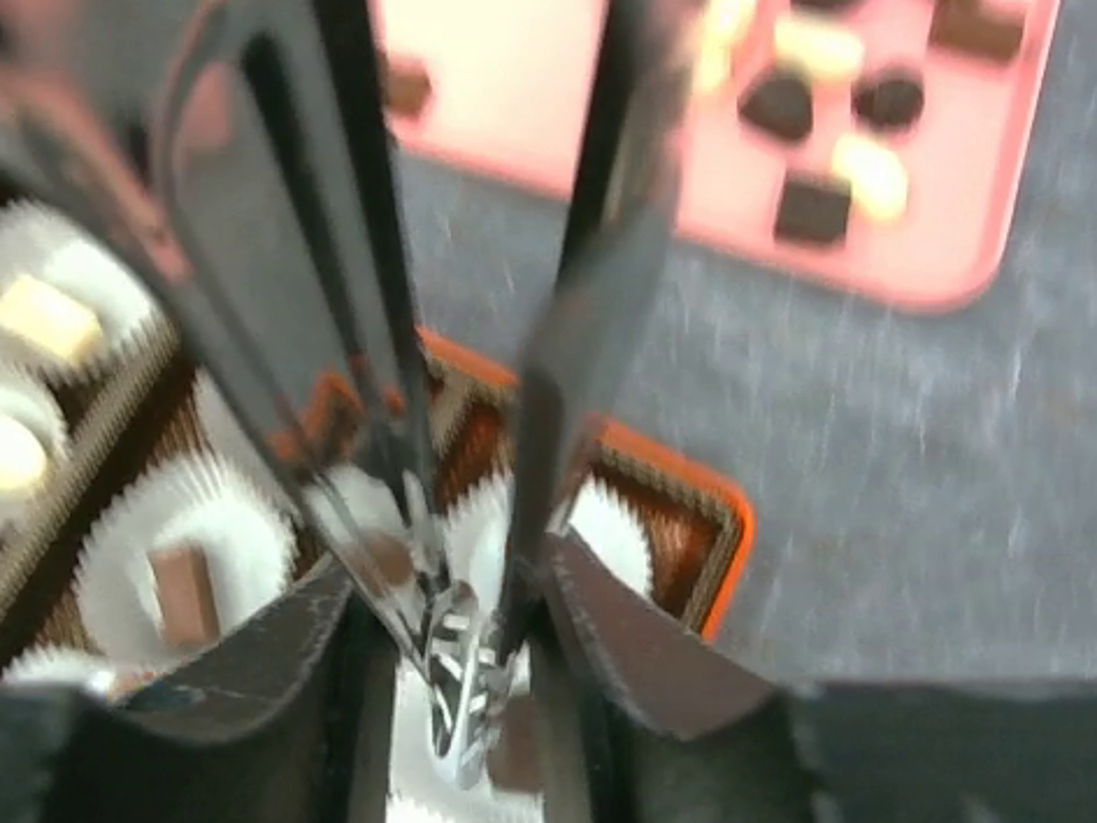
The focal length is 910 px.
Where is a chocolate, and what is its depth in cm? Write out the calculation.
Position in the image: (812, 205)
Edges: (807, 246), (819, 177)
Apparent size = √((819 - 807)² + (246 - 177)²) = 70 px
Physical size ≈ 2.9 cm
Distance = focal length · physical size / apparent size = 910 · 2.9 / 70 = 37.7 cm
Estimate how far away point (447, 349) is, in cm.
30.6
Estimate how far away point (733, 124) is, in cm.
38.5
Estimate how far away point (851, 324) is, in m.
0.362
